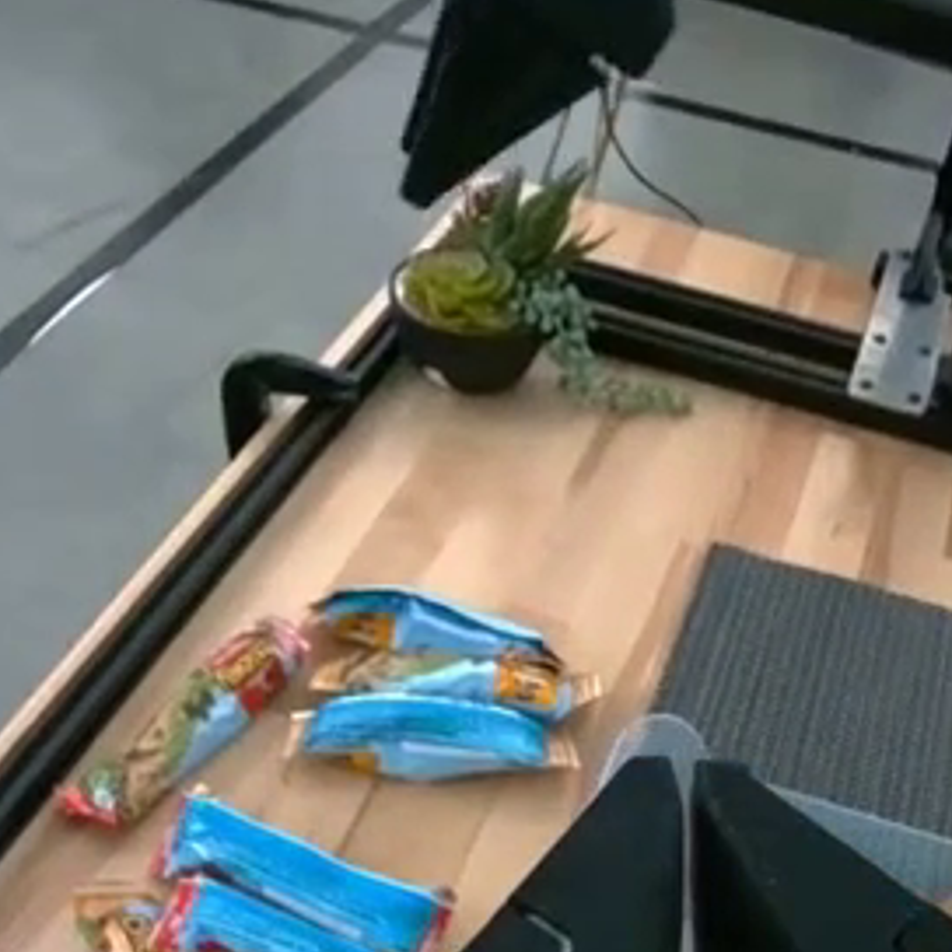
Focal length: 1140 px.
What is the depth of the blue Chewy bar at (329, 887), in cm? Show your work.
Physical size ≈ 12.4 cm
Endpoints: (168, 829), (444, 930)
Size in the image = √((444 - 168)² + (930 - 829)²) = 294 px
Depth = focal length · physical size / size in the image = 1140 · 12.4 / 294 = 48.1 cm
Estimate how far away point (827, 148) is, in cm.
278.0
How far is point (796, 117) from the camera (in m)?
2.882
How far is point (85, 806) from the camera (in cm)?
48.7
